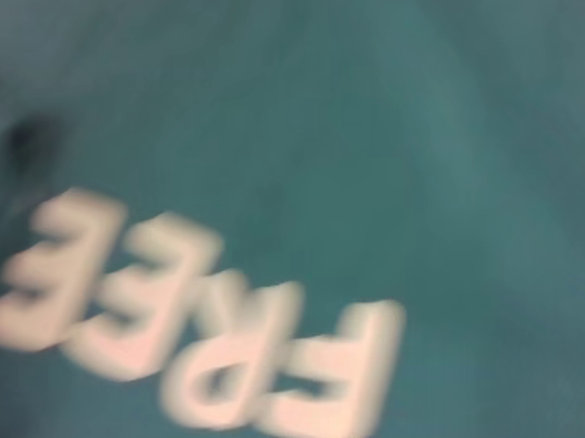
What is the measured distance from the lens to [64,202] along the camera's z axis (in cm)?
33.7

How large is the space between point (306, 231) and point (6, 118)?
136 millimetres

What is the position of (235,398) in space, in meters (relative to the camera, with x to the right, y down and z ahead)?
(-0.019, 0.061, 0.295)

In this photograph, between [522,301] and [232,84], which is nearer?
[522,301]

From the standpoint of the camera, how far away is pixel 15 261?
0.33 meters

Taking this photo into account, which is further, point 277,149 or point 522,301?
point 277,149

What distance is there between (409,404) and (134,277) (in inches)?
4.34

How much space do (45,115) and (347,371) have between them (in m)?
0.16

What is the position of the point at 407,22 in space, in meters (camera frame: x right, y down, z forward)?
(0.042, -0.073, 0.323)

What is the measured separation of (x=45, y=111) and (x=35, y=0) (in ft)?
0.17

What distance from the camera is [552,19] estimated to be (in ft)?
1.01

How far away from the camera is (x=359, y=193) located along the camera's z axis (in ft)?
1.01

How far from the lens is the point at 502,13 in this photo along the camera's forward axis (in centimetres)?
31.3

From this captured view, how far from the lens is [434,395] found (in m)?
0.28

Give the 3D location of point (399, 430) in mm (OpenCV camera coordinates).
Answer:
(34, 67, 277)

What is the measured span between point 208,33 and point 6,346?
0.14 meters

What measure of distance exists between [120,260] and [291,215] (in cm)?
6.6

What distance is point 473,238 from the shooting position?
290 millimetres

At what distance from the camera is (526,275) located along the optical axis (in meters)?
0.28

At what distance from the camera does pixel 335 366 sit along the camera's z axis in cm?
28.9
